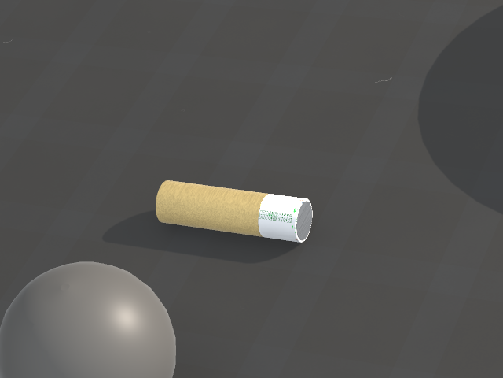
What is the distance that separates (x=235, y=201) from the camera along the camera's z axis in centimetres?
72.2

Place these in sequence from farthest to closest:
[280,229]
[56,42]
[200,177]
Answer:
[56,42] > [200,177] > [280,229]

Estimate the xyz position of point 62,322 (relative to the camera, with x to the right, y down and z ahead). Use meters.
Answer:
(-0.067, 0.047, 0.616)

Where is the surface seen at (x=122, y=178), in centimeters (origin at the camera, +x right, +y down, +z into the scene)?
(-5.8, -0.5, 77.6)

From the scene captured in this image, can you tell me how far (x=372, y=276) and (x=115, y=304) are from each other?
12.4 centimetres

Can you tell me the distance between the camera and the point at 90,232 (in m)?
0.751

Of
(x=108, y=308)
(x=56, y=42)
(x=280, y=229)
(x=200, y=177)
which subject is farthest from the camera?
(x=56, y=42)

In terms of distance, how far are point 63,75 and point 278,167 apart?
0.141m

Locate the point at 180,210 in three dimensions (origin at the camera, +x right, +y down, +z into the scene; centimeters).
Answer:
(-3.0, 0.9, 73.1)

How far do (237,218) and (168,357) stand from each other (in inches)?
4.03

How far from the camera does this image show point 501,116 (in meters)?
0.762

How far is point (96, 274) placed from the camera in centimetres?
63.1

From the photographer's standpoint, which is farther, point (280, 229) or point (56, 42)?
point (56, 42)

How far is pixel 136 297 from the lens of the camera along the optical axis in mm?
630

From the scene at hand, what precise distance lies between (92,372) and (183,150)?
0.626ft

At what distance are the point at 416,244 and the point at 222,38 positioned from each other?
18.6 cm

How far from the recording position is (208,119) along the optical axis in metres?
0.798

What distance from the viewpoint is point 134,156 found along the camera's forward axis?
787mm

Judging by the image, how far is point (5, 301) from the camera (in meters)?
0.727

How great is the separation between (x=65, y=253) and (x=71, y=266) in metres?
0.106

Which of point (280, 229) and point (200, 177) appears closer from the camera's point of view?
point (280, 229)

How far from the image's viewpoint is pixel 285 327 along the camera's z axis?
686mm

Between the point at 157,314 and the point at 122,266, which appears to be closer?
the point at 157,314
